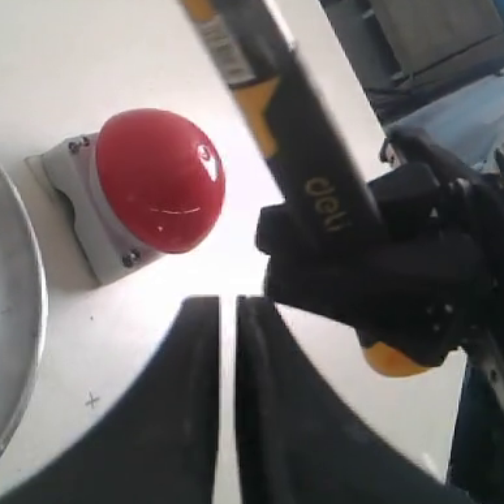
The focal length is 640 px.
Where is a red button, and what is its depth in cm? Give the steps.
Position in the image: (158, 164)
Edges: (107, 122), (212, 227)
Apparent size = √((212 − 107)² + (227 − 122)²) = 148 px
Actual size ≈ 8.3 cm
Depth = focal length × actual size ÷ apparent size = 640 × 8.3 ÷ 148 = 35.9 cm
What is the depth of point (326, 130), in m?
0.204
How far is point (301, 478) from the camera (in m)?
0.064
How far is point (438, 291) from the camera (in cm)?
21.7
